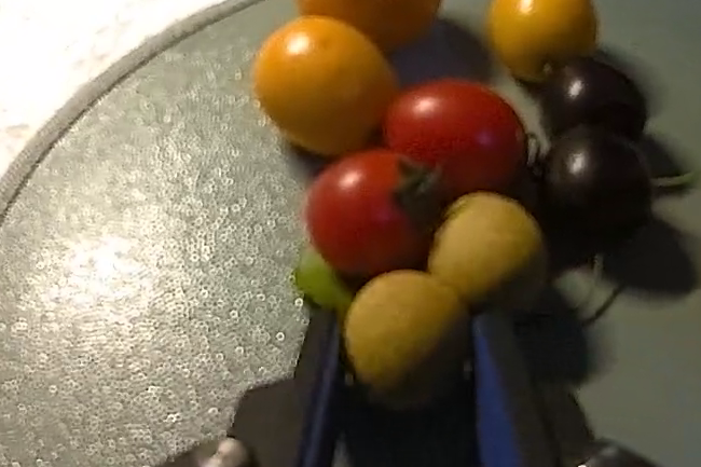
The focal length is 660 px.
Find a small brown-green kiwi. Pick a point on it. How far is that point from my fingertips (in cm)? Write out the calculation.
Where the fingertips would meet: at (401, 343), depth ≈ 13.1 cm
Small brown-green kiwi: at (489, 249), depth ≈ 12.9 cm
Ahead = object depth - fingertip depth = 12.9 - 13.1 = -0.2 cm
Right of the fingertips ≈ 1.7 cm
Down from the fingertips ≈ -1.9 cm
Straight-line distance = √(ahead² + right² + down²) = √((-0.2)² + 1.7² + (-1.9)²) = 2.6 cm
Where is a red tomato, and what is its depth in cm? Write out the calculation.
Location: (458, 128)
Edges: (406, 91), (516, 179)
Span in pixels = √((516 - 406)² + (179 - 91)²) = 141 px
Physical span ≈ 3.1 cm
Distance = focal length × physical span / span in pixels = 660 × 3.1 / 141 = 14.5 cm
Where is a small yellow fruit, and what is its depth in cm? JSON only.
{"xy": [543, 21], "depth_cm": 17.6}
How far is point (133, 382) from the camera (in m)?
0.126
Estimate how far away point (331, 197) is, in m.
0.133
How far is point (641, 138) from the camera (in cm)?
16.7
